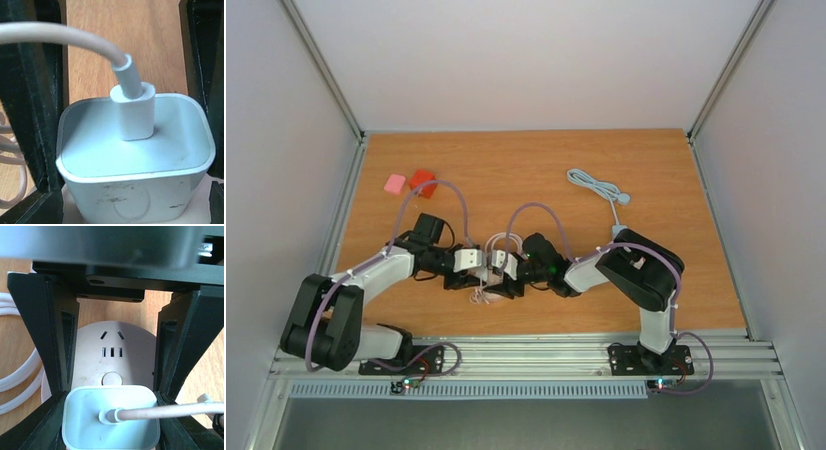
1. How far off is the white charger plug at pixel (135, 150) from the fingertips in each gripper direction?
Travel 0.0 centimeters right, 3.4 centimeters up and 1.7 centimeters back.
